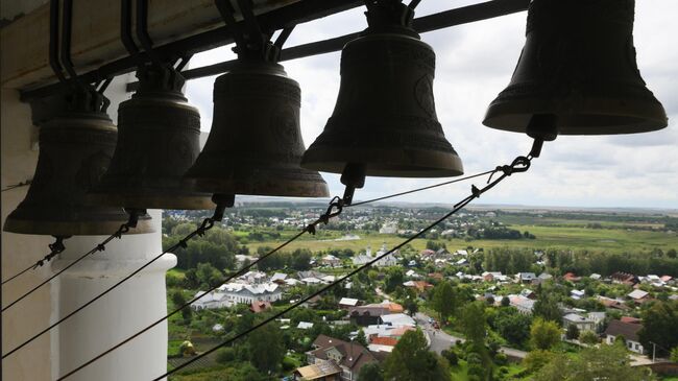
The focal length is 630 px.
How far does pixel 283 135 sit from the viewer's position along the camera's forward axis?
175cm

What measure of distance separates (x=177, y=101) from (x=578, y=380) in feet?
5.35

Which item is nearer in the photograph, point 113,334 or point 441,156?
point 441,156

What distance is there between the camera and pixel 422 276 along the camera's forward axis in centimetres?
296

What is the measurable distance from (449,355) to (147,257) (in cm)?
161

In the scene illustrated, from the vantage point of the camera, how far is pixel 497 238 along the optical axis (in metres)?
2.76

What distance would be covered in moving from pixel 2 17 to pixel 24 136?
0.60m

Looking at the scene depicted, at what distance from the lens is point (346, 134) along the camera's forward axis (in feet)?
4.57

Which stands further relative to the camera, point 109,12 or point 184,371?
point 184,371

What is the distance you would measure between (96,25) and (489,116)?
180cm

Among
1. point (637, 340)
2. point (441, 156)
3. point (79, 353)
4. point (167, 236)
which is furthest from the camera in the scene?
point (167, 236)

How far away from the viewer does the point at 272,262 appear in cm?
331

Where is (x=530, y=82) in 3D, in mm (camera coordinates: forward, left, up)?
(1190, -361, 203)

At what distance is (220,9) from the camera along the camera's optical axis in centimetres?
176

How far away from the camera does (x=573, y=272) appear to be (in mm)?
2533

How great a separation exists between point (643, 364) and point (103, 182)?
6.27ft

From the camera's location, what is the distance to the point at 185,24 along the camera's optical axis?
205cm

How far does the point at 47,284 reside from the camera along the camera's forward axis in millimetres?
3277

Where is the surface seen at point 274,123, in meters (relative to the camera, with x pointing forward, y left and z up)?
(1.74, 0.18, 0.18)

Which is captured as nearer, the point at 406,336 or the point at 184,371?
the point at 406,336

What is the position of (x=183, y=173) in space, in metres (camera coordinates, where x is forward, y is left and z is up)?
(2.02, 0.50, 0.05)

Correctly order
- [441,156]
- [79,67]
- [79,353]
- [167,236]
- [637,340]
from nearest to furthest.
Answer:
[441,156], [637,340], [79,67], [79,353], [167,236]

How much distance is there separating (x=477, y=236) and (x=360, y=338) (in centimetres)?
74
